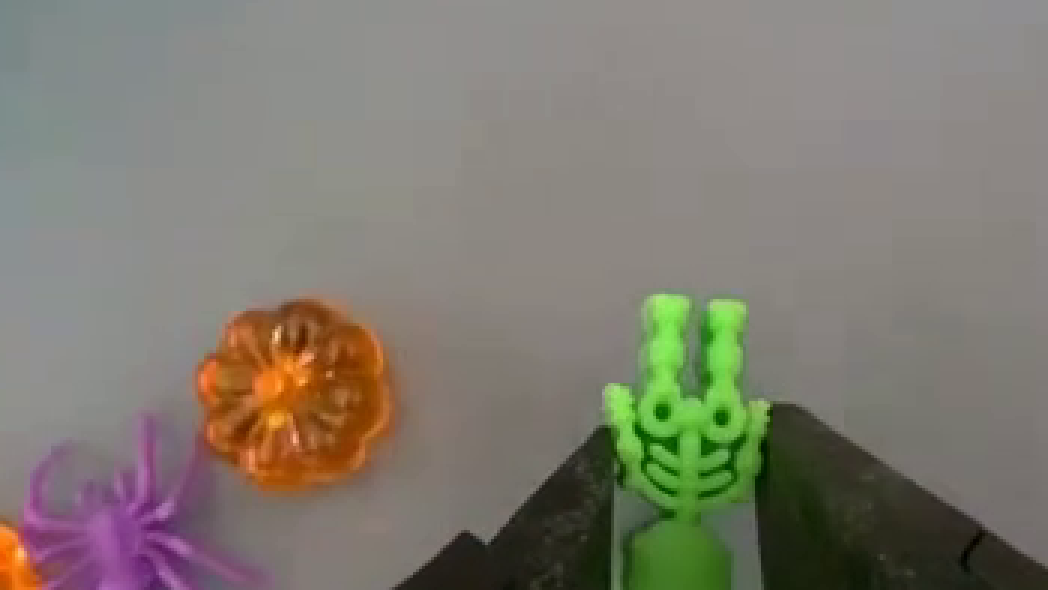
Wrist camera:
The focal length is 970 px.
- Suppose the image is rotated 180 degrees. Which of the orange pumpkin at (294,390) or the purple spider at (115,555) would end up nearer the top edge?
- The purple spider.
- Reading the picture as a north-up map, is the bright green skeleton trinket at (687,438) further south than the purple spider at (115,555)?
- No.
